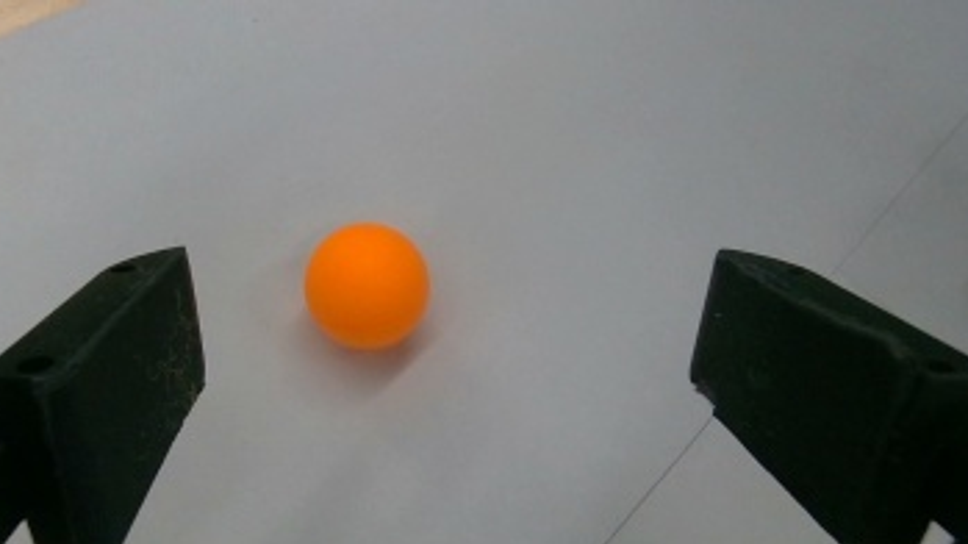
### Please report the distance between the lens and the small round orange ball. (in mm) Reply in plain English.
I'd say 179mm.

### will need to grip the small round orange ball, how wide is it
(in mm) Reply in plain English.
Something like 39mm.

